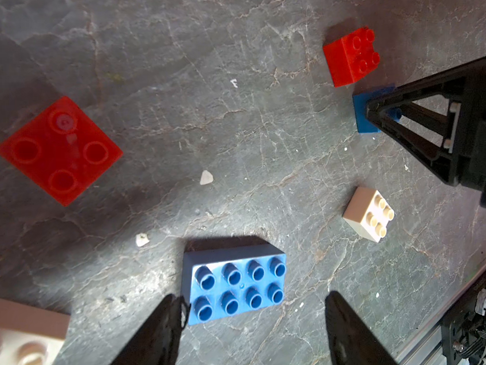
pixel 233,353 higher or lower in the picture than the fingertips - Lower.
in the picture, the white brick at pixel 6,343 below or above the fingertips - Below.
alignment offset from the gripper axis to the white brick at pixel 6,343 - Left by 10 centimetres and down by 1 centimetre.
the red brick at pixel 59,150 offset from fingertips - Left by 8 centimetres, up by 5 centimetres and forward by 3 centimetres.
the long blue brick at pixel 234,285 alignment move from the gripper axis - You'd move 1 centimetre left and 3 centimetres down.
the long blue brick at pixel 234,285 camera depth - 14 centimetres.
